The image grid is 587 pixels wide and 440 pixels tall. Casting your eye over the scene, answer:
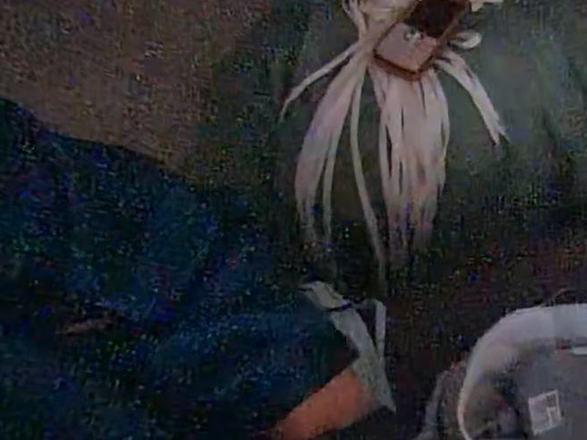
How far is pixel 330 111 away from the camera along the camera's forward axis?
0.691 m

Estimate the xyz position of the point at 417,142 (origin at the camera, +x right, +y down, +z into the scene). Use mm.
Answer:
(131, -83, 664)

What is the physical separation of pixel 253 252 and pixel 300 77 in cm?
19.6

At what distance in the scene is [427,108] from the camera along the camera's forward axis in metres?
0.660

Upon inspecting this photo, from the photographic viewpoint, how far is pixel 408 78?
660mm

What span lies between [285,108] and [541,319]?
1.231 ft

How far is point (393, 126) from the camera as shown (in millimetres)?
669

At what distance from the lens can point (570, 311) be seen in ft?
1.414

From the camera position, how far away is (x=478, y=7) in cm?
69.3

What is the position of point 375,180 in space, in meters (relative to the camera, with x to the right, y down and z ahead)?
(0.088, -0.042, 0.673)

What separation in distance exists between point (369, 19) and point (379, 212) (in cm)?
22.3

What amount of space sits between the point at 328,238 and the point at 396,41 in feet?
0.725

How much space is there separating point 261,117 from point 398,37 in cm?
16.9

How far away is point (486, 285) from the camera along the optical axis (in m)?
0.616

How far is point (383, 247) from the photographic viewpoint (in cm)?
65.3

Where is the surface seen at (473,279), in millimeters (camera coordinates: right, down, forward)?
(179, 59, 621)

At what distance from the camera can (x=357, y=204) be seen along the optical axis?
67.3 centimetres

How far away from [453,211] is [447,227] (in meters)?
0.018
